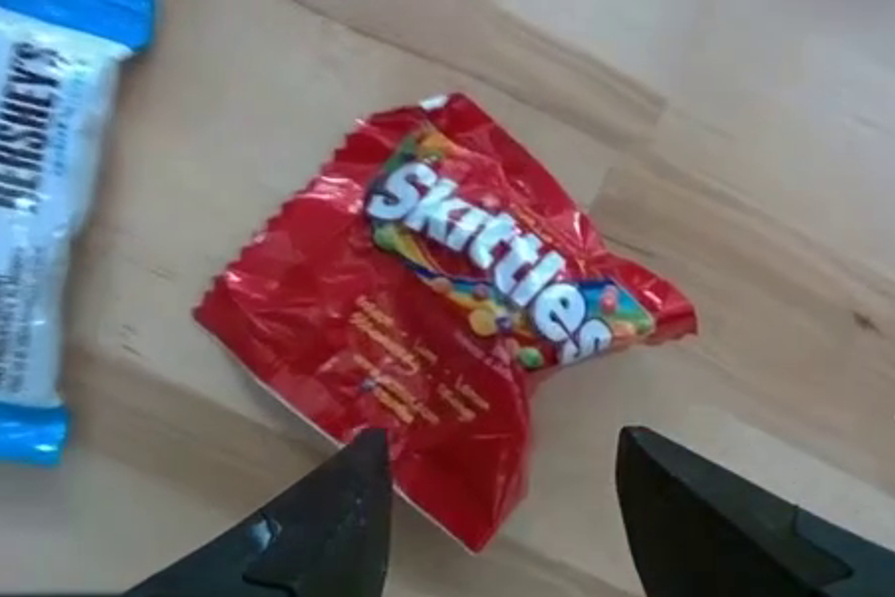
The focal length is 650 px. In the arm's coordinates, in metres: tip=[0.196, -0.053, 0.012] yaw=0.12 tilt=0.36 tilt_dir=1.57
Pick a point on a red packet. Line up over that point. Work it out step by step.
Red packet: pixel (465, 346)
Spot straight below the gripper: (516, 452)
Offset right in the image ~ -0.010 m
Offset up in the image ~ 0.019 m
Image right, in the arm's axes = (cos(yaw), sin(yaw)) = (cos(0.12), sin(0.12)) = (0.993, 0.120)
Image up, in the arm's axes = (-sin(yaw), cos(yaw)) = (-0.120, 0.993)
Move = offset right * image right + offset up * image up = -0.010 * (0.993, 0.120) + 0.019 * (-0.120, 0.993) = (-0.012, 0.018) m
New position = tip + move = (0.196, -0.053) + (-0.012, 0.018) = (0.184, -0.035) m
Length of the move = sqrt((-0.012)**2 + 0.018**2) = 0.022 m
Lined up already (within 0.02 m)? 0.022 >= 0.02, so no
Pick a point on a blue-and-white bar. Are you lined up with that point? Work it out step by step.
Blue-and-white bar: pixel (0, 209)
Spot straight below the gripper: (516, 452)
Offset right in the image ~ -0.092 m
Offset up in the image ~ 0.043 m
Image right, in the arm's axes = (cos(yaw), sin(yaw)) = (cos(0.12), sin(0.12)) = (0.993, 0.120)
Image up, in the arm's axes = (-sin(yaw), cos(yaw)) = (-0.120, 0.993)
Move = offset right * image right + offset up * image up = -0.092 * (0.993, 0.120) + 0.043 * (-0.120, 0.993) = (-0.097, 0.032) m
New position = tip + move = (0.196, -0.053) + (-0.097, 0.032) = (0.099, -0.021) m
Length of the move = sqrt((-0.097)**2 + 0.032**2) = 0.102 m
Lined up (within 0.02 m)? 0.102 >= 0.02, so no
